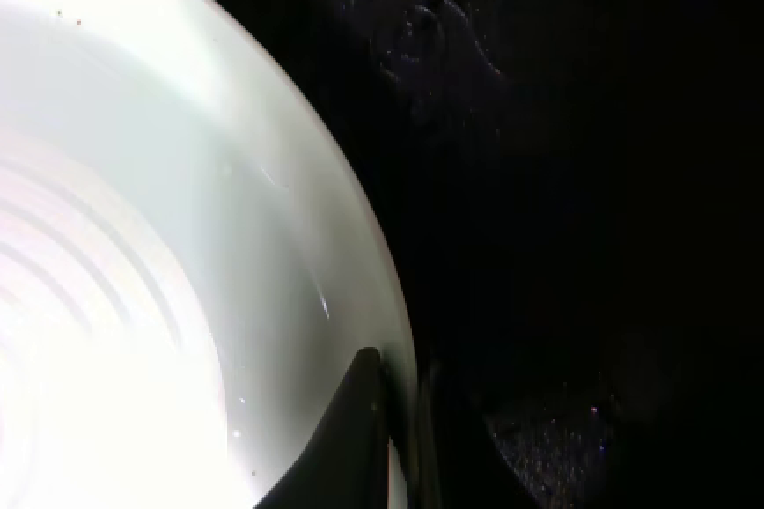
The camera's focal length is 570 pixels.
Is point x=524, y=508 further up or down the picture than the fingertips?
Down
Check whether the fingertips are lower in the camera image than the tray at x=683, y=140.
Yes
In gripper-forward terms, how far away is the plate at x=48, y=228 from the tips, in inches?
0.8 in
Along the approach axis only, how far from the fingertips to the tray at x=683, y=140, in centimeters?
2.8 cm
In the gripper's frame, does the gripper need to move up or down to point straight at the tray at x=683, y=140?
Up
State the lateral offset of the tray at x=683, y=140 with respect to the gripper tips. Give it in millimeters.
Right: 53 mm
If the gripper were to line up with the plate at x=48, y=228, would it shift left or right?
Left
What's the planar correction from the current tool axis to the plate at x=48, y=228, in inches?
Left: 2.5 in and up: 0.9 in
